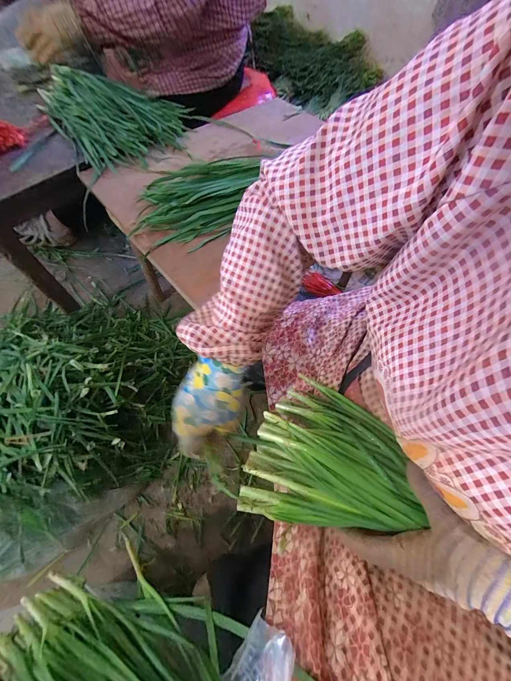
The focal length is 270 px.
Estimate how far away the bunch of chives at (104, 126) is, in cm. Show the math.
Endpoints: (39, 93), (179, 146)
Actual span ≈ 36.3 cm
Span in the image = √((179 − 39)² + (146 − 93)²) = 150 px
Depth = focal length × actual span / span in the image = 270 × 36.3 / 150 = 65.3 cm
